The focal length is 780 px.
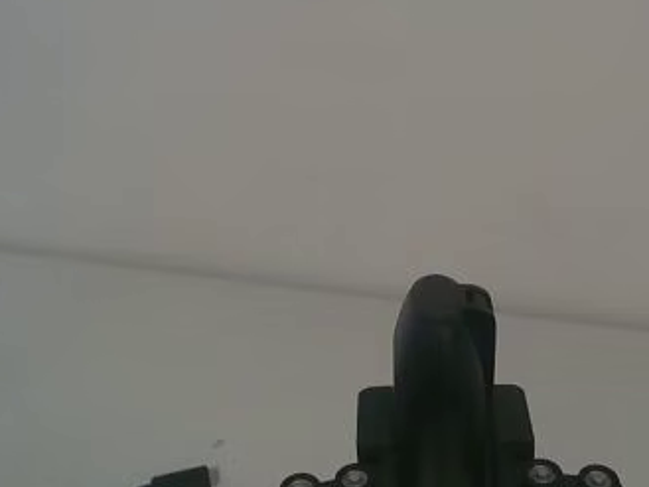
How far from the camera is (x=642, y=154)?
530 millimetres

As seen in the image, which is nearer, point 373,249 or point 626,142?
point 626,142

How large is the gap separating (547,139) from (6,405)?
393 millimetres

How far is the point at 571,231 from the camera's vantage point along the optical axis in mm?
572

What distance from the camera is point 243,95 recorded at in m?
0.589

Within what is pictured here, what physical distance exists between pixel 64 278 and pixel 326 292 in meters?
0.200

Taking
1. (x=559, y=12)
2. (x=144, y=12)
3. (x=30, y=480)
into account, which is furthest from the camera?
(x=144, y=12)

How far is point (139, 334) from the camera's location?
1.789 feet

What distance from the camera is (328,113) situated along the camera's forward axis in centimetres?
58.0

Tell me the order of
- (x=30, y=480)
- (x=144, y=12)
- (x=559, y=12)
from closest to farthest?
(x=30, y=480)
(x=559, y=12)
(x=144, y=12)

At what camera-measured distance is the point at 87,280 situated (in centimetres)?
61.2

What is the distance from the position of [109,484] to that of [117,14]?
338mm

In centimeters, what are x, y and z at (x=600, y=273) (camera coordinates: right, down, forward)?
(21.2, 2.3, 57.7)

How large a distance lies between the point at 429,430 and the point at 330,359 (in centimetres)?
36.4

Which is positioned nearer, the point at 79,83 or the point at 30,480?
the point at 30,480

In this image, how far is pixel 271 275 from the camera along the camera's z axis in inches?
25.51

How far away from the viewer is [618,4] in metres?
0.488

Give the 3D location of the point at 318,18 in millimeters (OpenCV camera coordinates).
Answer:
(-3, -157, 547)

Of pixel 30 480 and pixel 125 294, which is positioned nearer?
pixel 30 480

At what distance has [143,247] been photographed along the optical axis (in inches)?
26.54

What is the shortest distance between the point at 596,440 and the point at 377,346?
16.1cm

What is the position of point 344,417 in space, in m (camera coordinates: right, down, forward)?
(0.012, 0.103, 0.460)

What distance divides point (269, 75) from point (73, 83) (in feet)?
0.512
